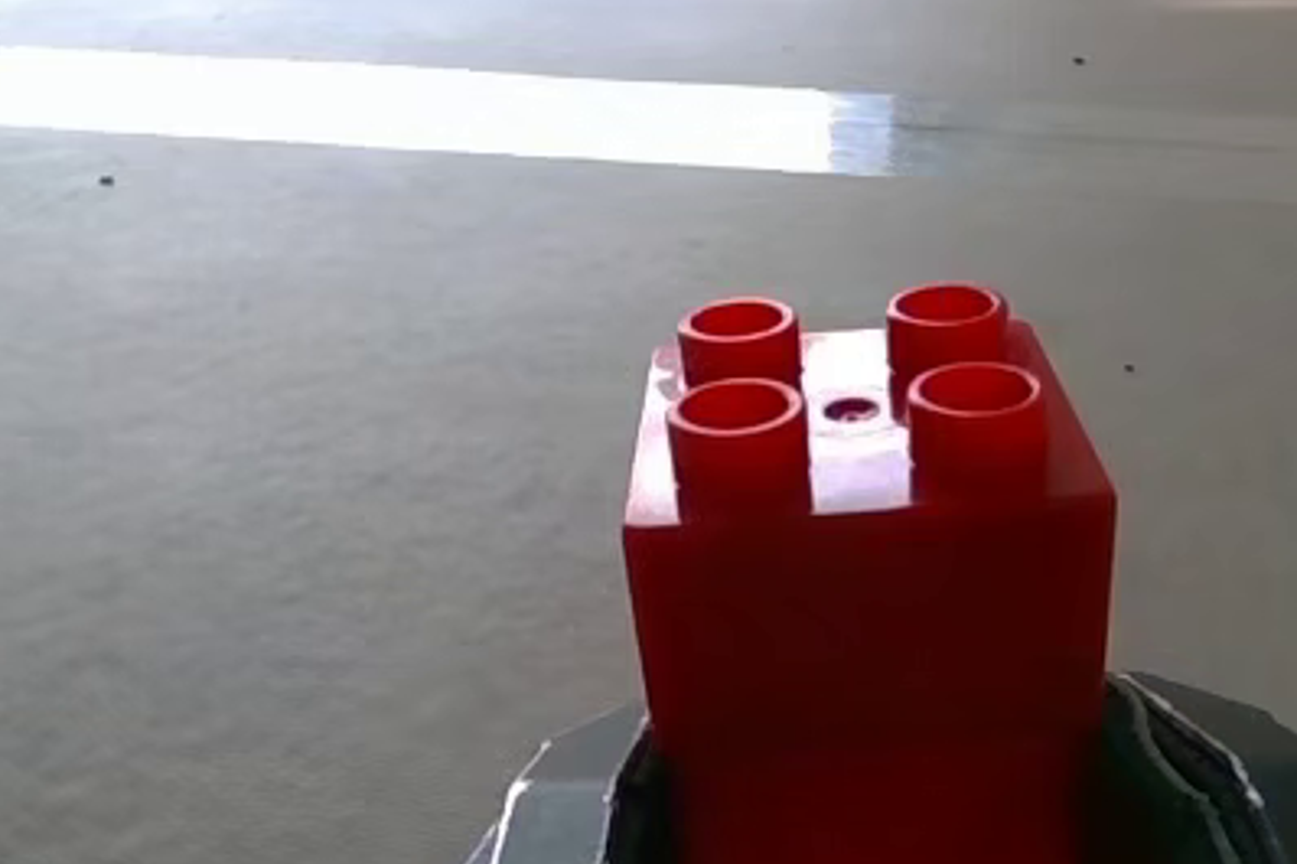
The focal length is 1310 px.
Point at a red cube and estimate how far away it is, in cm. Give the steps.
Location: (871, 513)
Edges: (637, 632), (1105, 597)
Apparent size = √((1105 − 637)² + (632 − 597)²) = 469 px
Actual size ≈ 3.0 cm
Depth = focal length × actual size ÷ apparent size = 1310 × 3.0 ÷ 469 = 8.4 cm
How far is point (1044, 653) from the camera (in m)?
0.084
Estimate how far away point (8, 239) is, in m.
0.225
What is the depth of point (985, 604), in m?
0.082
